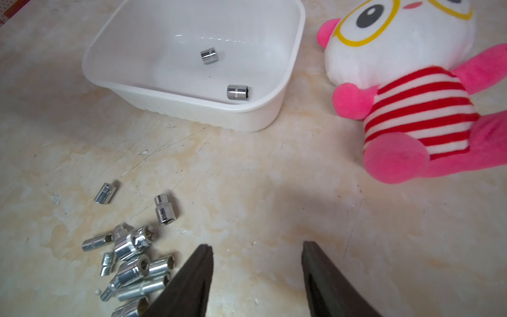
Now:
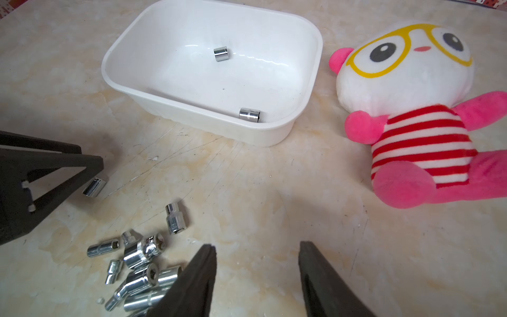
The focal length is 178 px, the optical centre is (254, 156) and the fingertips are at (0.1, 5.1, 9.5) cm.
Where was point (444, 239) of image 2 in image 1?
[446, 215]
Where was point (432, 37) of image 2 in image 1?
out of view
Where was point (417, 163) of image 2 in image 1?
[410, 133]
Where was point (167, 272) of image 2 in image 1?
[158, 262]
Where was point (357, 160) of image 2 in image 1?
[350, 138]
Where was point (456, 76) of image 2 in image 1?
[452, 32]
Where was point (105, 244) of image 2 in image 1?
[99, 238]
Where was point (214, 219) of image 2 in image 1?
[204, 208]
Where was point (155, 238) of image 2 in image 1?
[144, 230]
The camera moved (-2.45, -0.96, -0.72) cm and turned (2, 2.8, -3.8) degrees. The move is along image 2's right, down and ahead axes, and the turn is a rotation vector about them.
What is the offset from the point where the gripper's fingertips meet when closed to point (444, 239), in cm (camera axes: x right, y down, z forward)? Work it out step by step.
Same point in image 1: (446, 215)
Lens distortion: small
With the camera's turn undone = (446, 215) rotated by (-2, -2.8, 3.8) degrees = (426, 231)
Parallax in x = 426 - 444 = -18 px
Pixels from centre = 426 - 254 = 172 px
Depth = (focal length * move right - pixels from centre * move ahead) / parallax = (178 * (-2.45) - 172 * (-0.72)) / (-18) = (-436.1 - (-123.84)) / (-18) = -312.26 / (-18) = 17.3 cm
Right of the camera ≈ 18.6 cm
Down from the camera ≈ 7.6 cm
From the fingertips = (right, down, depth) - fingertips = (18.6, 7.6, 17.3) - (0.1, 5.1, 9.5) = (18.5, 2.5, 7.8) cm
If I closed now, would that point be between the fingertips? no
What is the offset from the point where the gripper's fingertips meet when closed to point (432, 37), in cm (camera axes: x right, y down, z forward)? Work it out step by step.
Same point in image 1: out of view, so can't triangulate
Estimated depth ≈ 16.7 cm
Right of the camera ≈ 16.8 cm
Down from the camera ≈ -10.5 cm
From the fingertips = (right, down, depth) - fingertips = (16.8, -10.5, 16.7) - (0.1, 5.1, 9.5) = (16.7, -15.6, 7.2) cm
If I closed now, would that point be between the fingertips? no
